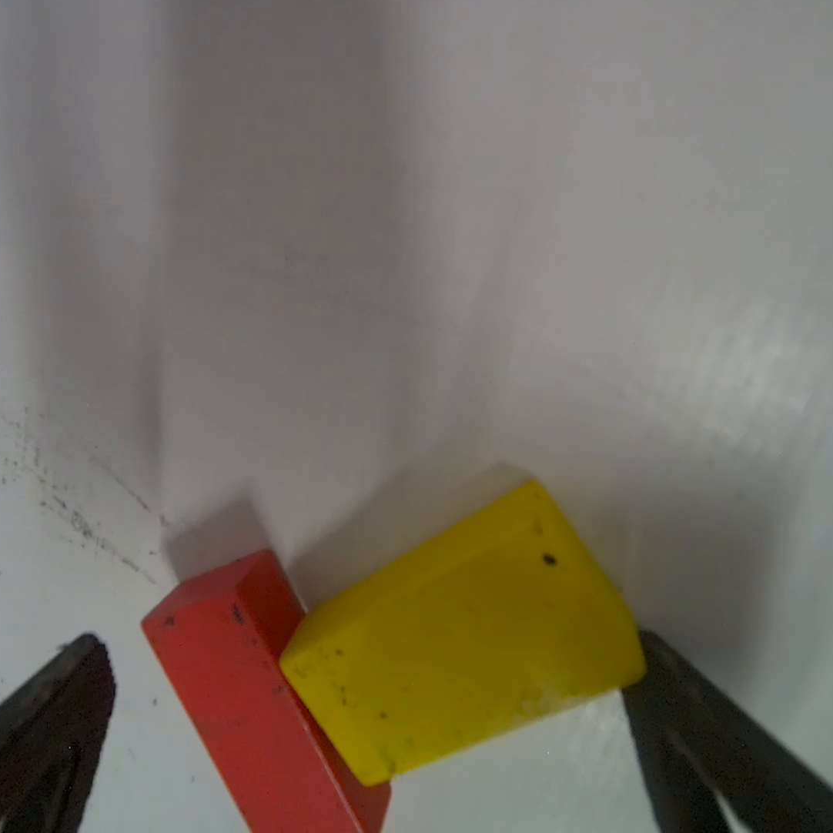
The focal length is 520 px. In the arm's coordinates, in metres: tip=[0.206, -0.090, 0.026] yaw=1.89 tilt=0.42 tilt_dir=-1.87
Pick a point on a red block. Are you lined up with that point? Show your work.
Red block: at (247, 694)
Spot straight below the gripper: (371, 656)
Offset right in the picture ~ -0.027 m
Offset up in the picture ~ -0.017 m
Picture right, in the arm's axes = (cos(yaw), sin(yaw)) = (cos(1.89), sin(1.89)) = (-0.314, 0.949)
Picture up, in the arm's axes = (-sin(yaw), cos(yaw)) = (-0.949, -0.314)
Move = offset right * picture right + offset up * picture up = -0.027 * (-0.314, 0.949) + (-0.017) * (-0.949, -0.314) = (0.025, -0.020) m
Goal = tip + move = (0.206, -0.090) + (0.025, -0.020) = (0.231, -0.110) m
Distance to move = sqrt(0.025**2 + (-0.020)**2) = 0.032 m
Lined up (within 0.02 m)? 0.032 >= 0.02, so no
